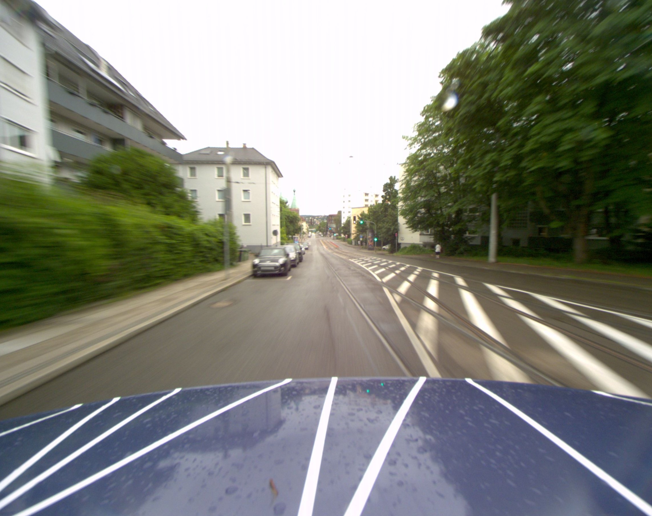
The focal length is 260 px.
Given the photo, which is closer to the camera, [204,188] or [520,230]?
[520,230]

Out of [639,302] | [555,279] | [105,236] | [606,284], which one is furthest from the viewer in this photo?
[555,279]

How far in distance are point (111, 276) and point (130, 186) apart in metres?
9.46

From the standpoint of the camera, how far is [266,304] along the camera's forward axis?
7497 millimetres

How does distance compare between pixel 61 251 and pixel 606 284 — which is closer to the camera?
pixel 61 251

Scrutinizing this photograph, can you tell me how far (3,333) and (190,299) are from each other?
3.42 m

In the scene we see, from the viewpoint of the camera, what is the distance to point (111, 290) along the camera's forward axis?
7097 millimetres

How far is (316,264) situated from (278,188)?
27.3m

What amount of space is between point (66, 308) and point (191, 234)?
560 cm

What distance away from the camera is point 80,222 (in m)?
5.91

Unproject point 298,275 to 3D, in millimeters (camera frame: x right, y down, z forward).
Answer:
(-1415, 912, 13770)

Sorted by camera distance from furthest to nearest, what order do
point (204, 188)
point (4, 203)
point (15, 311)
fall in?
1. point (204, 188)
2. point (15, 311)
3. point (4, 203)

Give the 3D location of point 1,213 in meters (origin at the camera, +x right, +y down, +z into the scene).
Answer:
(-5.38, -0.74, 4.50)

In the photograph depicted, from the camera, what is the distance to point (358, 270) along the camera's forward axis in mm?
16341

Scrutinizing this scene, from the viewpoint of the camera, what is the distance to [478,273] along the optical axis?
14.5 metres

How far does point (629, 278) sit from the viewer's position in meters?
10.8

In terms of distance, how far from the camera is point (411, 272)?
15.2 metres

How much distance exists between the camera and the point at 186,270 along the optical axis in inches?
456

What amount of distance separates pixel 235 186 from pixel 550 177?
112 ft

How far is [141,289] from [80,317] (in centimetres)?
259

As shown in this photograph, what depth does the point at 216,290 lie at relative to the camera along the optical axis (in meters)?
9.25

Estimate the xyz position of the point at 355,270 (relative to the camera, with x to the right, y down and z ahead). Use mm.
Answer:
(1887, 764, 16195)
